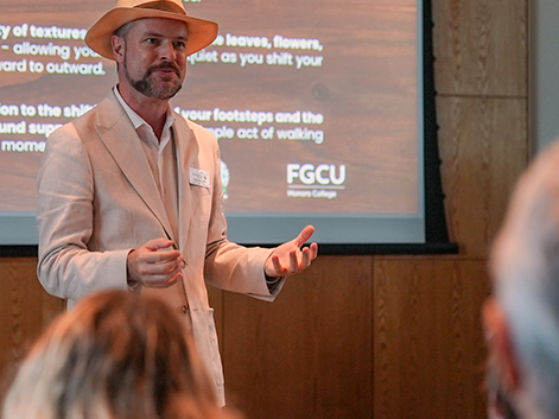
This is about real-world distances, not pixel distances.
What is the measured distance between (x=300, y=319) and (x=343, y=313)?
0.63ft

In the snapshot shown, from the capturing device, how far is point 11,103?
14.7 feet

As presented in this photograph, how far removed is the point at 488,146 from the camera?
5108 millimetres

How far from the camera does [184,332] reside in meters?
1.12

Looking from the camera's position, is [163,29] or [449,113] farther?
[449,113]

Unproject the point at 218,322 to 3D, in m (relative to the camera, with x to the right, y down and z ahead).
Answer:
(-0.25, 0.47, 4.75)

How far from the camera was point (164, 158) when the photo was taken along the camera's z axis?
10.5 feet

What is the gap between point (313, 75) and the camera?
4.86 metres

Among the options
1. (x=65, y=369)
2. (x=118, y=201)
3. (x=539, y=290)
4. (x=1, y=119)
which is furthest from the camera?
(x=1, y=119)

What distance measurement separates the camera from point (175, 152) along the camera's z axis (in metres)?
3.19

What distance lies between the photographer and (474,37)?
5.08 m

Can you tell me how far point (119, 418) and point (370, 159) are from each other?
3953 mm

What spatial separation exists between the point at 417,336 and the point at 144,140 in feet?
7.19

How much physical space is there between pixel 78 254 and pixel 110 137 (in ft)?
1.21

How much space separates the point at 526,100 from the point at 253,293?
241 cm

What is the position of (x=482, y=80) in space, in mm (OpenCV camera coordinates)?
(921, -587, 5087)

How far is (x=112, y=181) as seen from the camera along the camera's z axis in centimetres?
306

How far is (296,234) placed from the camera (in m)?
4.85

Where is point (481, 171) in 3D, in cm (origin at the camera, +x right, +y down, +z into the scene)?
(92, -17, 511)

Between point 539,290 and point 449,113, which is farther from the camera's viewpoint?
point 449,113

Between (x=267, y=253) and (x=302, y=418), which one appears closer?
(x=267, y=253)

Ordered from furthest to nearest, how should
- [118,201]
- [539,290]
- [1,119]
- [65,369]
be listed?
1. [1,119]
2. [118,201]
3. [65,369]
4. [539,290]

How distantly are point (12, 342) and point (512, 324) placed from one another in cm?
390
